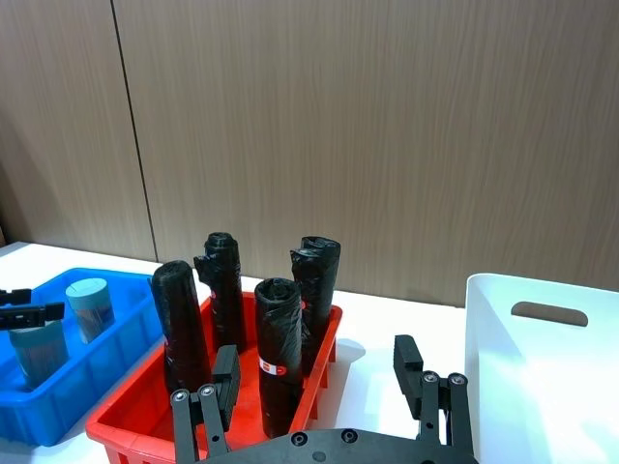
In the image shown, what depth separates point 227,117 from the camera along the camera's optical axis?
0.611 metres

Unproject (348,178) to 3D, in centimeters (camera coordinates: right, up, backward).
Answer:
(6.2, 8.3, -58.5)

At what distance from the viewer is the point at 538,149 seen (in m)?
0.493

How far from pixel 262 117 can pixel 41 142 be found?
482mm

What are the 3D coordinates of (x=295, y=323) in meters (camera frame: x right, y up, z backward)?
(-0.011, -0.079, -0.331)

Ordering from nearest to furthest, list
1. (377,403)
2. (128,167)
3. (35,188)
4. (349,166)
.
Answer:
(377,403) < (349,166) < (128,167) < (35,188)

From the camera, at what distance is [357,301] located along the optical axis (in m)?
0.631

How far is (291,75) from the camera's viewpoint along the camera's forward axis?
0.557 meters

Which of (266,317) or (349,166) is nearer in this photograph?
(266,317)

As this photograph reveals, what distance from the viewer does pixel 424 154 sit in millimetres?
539

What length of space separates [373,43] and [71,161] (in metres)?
0.611

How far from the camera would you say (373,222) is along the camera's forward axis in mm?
599

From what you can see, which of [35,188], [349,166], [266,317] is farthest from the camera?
[35,188]

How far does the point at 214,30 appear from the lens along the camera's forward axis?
56.8 centimetres

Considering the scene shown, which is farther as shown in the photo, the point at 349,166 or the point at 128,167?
the point at 128,167

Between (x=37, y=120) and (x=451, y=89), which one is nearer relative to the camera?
(x=451, y=89)

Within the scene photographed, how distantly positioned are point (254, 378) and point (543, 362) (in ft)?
1.153

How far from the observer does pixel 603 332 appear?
1.399 feet

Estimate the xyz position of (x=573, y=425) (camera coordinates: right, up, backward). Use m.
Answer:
(0.276, -0.201, -0.393)

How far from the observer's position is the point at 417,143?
21.14 inches

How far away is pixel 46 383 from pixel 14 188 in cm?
64.0

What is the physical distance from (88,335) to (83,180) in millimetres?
373

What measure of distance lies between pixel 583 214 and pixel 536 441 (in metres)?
0.299
